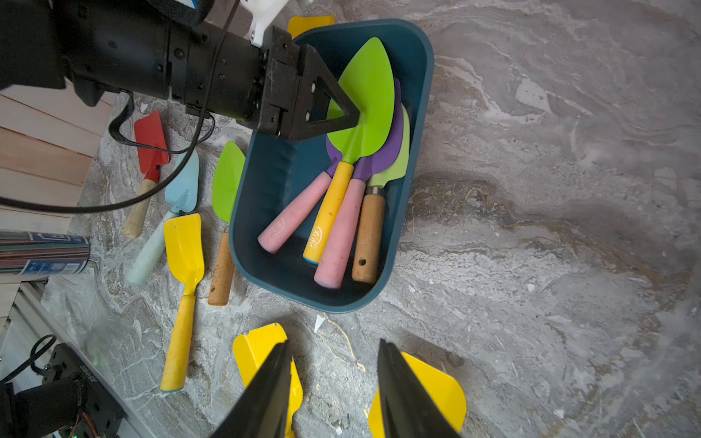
How far to go forward till I'm level with the storage box at column 424, row 94 in cm? Reply in plain English.
Counting only the direction the gripper points, the storage box at column 424, row 94 is ahead of the jaw tips by 15.4 cm.
How far to go forward till I'm level with the yellow handle at column 332, row 212 in cm? Reply in plain English.
Counting only the direction the gripper points, the yellow handle at column 332, row 212 is ahead of the jaw tips by 15.8 cm.
Which way must you shift to be aligned with the storage box at column 424, row 94: left or right? Reply in plain English.
To grasp the storage box at column 424, row 94, the jaws have to slide right.
How far should you strafe to line up with the yellow handle at column 332, row 212 in cm? Reply in plain English.
The TCP must translate sideways to align with the yellow handle at column 332, row 212, by 0.6 cm to the left.
